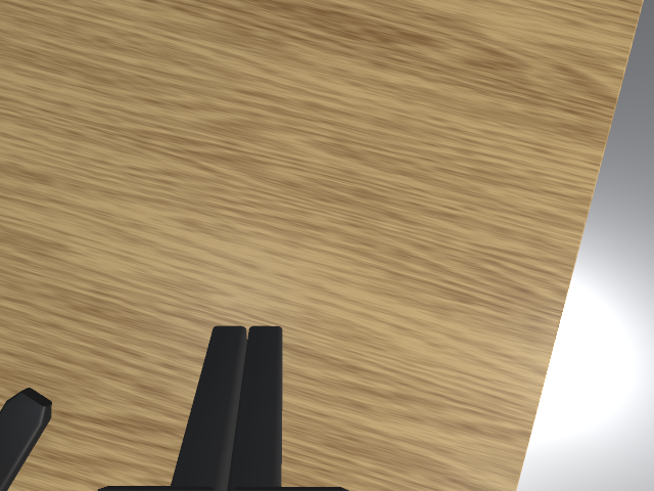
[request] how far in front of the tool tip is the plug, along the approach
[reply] 0.3 inches
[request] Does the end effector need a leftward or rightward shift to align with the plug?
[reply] left
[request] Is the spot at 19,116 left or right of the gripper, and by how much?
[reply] left by 4.0 inches
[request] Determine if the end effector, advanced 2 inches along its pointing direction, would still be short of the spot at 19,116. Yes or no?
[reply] yes
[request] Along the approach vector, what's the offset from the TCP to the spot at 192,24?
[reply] 3.8 inches
